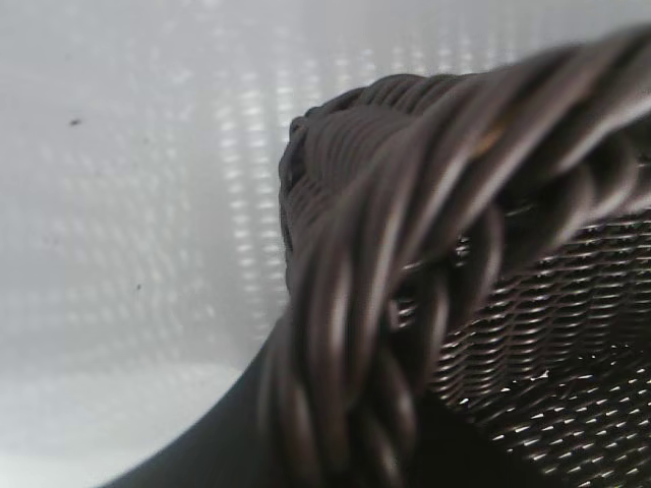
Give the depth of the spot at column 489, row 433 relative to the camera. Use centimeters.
About 7.5 cm.
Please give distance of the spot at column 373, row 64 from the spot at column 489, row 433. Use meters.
About 0.139 m.
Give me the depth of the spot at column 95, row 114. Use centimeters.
About 15.7 cm.
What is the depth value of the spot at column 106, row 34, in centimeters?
About 15.1 cm.
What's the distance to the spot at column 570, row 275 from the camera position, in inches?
About 7.5 in.
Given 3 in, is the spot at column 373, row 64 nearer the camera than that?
Nope.
